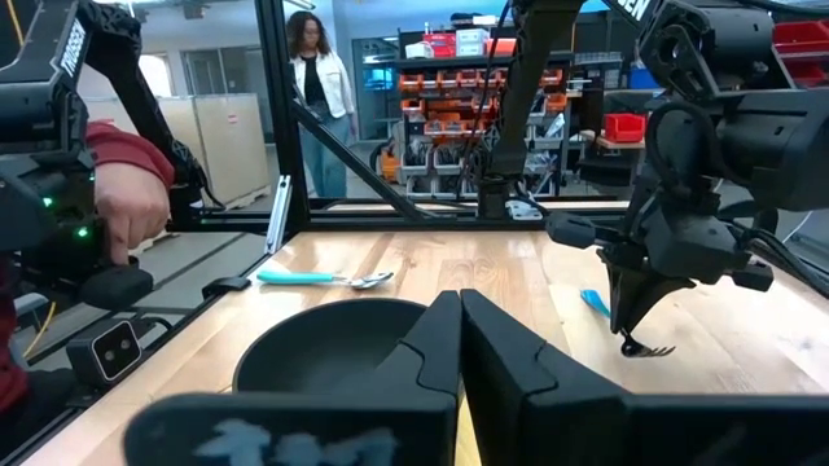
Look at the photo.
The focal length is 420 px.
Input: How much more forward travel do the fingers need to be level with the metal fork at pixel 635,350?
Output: 0.23 meters
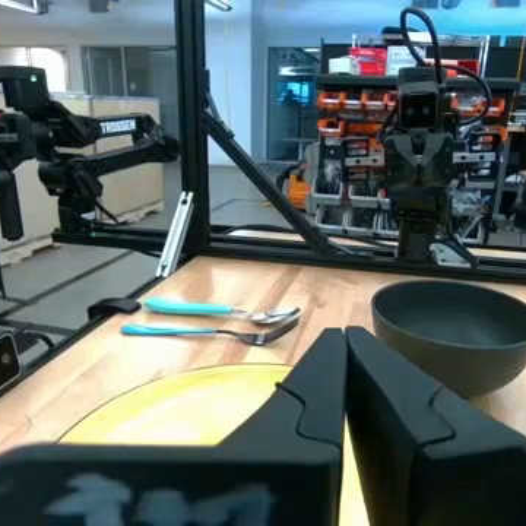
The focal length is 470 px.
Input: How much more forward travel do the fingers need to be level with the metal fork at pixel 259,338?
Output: 0.36 meters
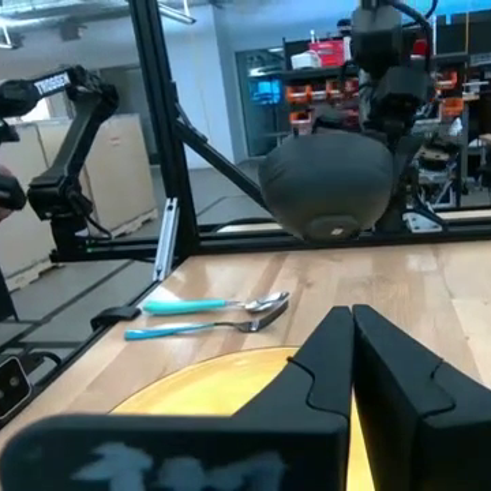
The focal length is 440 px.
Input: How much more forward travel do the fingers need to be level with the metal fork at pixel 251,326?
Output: 0.35 meters
